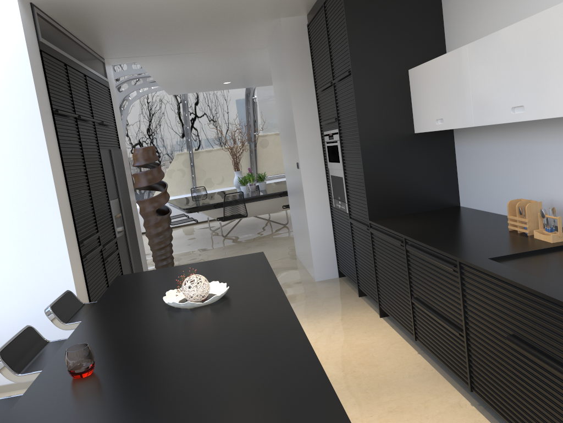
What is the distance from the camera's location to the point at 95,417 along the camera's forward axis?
145 cm

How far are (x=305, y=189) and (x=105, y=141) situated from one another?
2286 mm

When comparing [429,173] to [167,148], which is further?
[167,148]

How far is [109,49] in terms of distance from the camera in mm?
5479

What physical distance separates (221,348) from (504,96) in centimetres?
211

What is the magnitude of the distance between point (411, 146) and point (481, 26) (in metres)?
1.03

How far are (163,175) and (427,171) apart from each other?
422cm

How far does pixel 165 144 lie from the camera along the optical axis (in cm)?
1149

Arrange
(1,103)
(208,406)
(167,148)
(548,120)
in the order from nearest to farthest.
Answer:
1. (208,406)
2. (548,120)
3. (1,103)
4. (167,148)

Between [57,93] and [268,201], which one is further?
[268,201]

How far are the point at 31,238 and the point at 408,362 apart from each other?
289 cm

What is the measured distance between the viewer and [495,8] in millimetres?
3274

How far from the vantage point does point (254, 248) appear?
794cm

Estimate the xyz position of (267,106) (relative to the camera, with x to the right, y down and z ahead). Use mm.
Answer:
(-348, -2616, 12114)

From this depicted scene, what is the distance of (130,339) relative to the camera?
2.07 metres

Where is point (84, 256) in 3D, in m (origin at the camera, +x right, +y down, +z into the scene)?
(-1.62, 0.37, 4.03)

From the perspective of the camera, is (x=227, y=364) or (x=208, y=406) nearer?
(x=208, y=406)

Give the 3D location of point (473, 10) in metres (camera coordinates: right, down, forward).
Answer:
(1.39, -1.46, 3.53)

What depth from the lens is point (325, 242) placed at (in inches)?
218

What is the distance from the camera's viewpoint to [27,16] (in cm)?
360

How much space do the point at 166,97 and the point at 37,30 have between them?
741 centimetres

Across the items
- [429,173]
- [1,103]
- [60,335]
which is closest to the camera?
[1,103]

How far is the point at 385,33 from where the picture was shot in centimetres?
393
